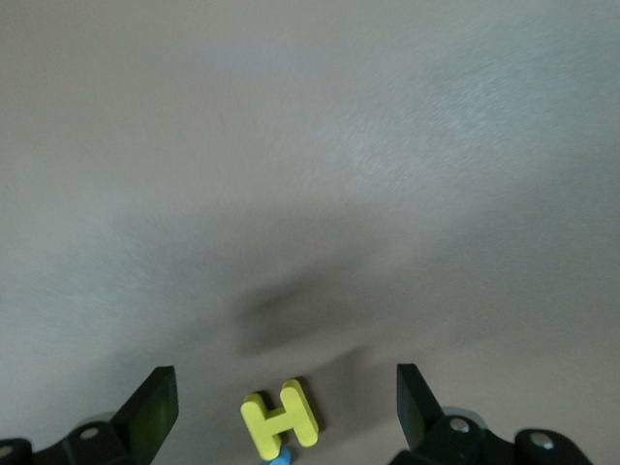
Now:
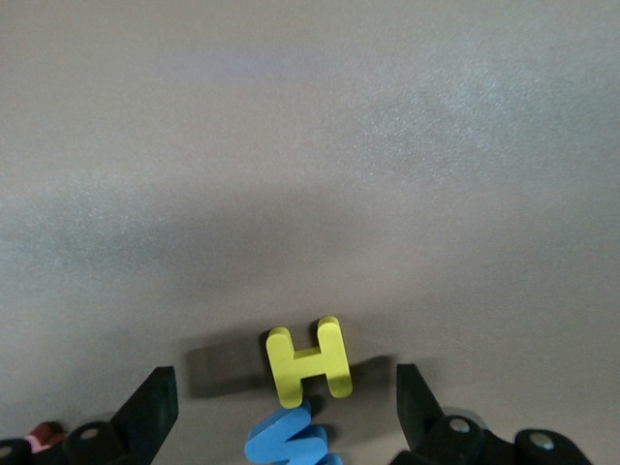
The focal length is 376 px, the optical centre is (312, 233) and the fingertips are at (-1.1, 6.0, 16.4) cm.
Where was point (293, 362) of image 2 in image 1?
[264, 423]
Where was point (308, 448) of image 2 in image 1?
out of view
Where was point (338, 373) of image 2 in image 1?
[303, 426]
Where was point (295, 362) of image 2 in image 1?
[266, 422]
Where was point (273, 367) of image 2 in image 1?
[249, 427]
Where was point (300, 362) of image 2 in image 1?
[271, 422]
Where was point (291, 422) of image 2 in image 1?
out of view
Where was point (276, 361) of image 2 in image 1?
[250, 423]
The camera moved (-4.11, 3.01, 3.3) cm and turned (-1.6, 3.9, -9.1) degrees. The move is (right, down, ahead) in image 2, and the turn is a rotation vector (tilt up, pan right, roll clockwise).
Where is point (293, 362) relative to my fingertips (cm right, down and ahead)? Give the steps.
In image 1: (264, 423)
Lens distortion: small
Corrected for the turn = (264, 423) rotated by (1.6, -3.9, 9.1) degrees = (210, 401)
Parallax in x = 210 − 293 = -83 px
Pixels from centre = 210 − 312 = -102 px
Depth = (focal length × move right − pixels from centre × move ahead) ÷ parallax = (376 × (-4.11) − (-102) × 3.3) ÷ (-83) = (-1545.36 − (-336.6)) ÷ (-83) = -1208.76 ÷ (-83) = 14.6 cm
Right of the camera = (x − centre x) × depth ÷ focal length = (293 − 312) × 14.6 ÷ 376 = -0.7 cm
Down from the camera = (y − centre y) × depth ÷ focal length = (362 − 233) × 14.6 ÷ 376 = 5.0 cm
Offset = (right, down, depth) − fingertips = (-0.7, 5.0, 14.6) − (-1.1, 6.0, 16.4) = (0.4, -1.0, -1.8) cm
Would the fingertips close on that exact spot? maybe
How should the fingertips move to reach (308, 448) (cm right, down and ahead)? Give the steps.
In image 1: out of view, so can't triangulate
Estimated depth ≈ 15.2 cm
Right of the camera = (x − centre x) × depth ÷ focal length = (308 − 312) × 15.2 ÷ 376 = -0.2 cm
Down from the camera = (y − centre y) × depth ÷ focal length = (448 − 233) × 15.2 ÷ 376 = 8.7 cm
Offset = (right, down, depth) − fingertips = (-0.2, 8.7, 15.2) − (-1.1, 6.0, 16.4) = (0.9, 2.7, -1.2) cm
Would the fingertips close on that exact spot? no
